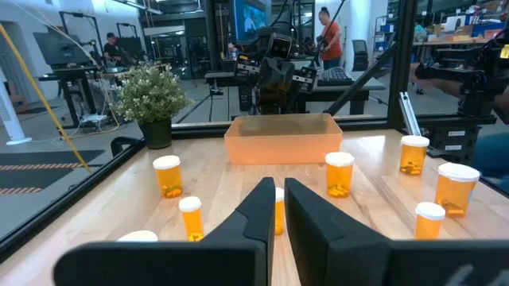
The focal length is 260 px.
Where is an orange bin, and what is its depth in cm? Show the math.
Position in the image: (290, 138)
Opposite edges: (225, 140), (341, 137)
Size in pixels = √((341 - 225)² + (140 - 137)²) = 116 px
Actual size ≈ 23.8 cm
Distance from the camera = focal length × actual size / size in pixels = 260 × 23.8 / 116 = 53.3 cm
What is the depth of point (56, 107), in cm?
469.4
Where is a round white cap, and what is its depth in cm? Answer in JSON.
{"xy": [430, 210], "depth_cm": 28.2}
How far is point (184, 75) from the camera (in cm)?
451.3
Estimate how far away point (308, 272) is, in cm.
7.3
